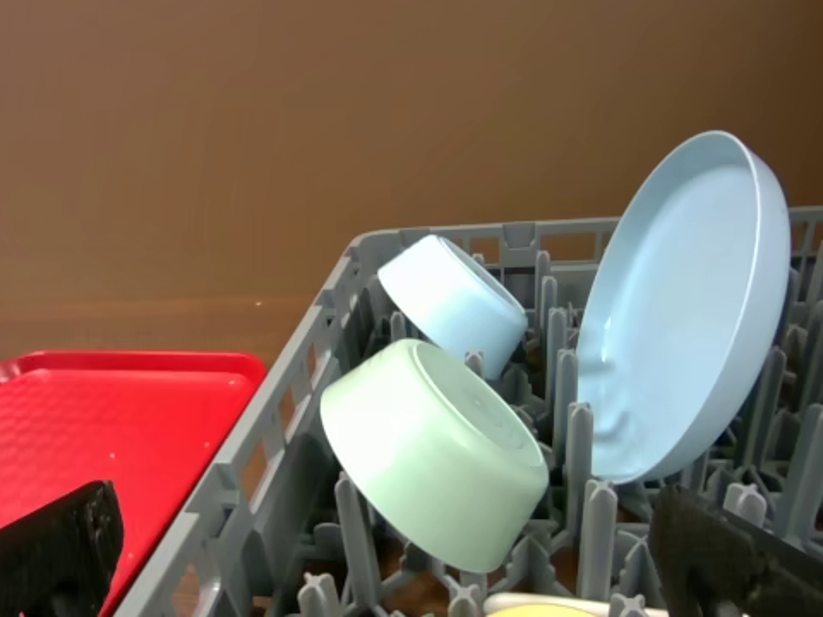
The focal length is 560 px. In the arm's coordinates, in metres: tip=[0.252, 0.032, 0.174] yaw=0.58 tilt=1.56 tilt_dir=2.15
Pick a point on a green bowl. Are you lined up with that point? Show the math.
Green bowl: at (434, 453)
Going straight down, the gripper lands: below the picture
Gap right in the picture ≈ 0.011 m
Gap up in the picture ≈ 0.108 m
Picture right, in the arm's axes = (cos(yaw), sin(yaw)) = (cos(0.58), sin(0.58)) = (0.836, 0.548)
Picture up, in the arm's axes = (-sin(yaw), cos(yaw)) = (-0.548, 0.836)
Move = gap right × picture right + gap up × picture up = 0.011 × (0.836, 0.548) + 0.108 × (-0.548, 0.836) = (-0.050, 0.096) m
Goal = tip + move = (0.252, 0.032) + (-0.050, 0.096) = (0.202, 0.128) m
Length of the move = √((-0.050)² + 0.096²) = 0.108 m
Lined up (within 0.02 m)? 0.108 ≥ 0.02, so no
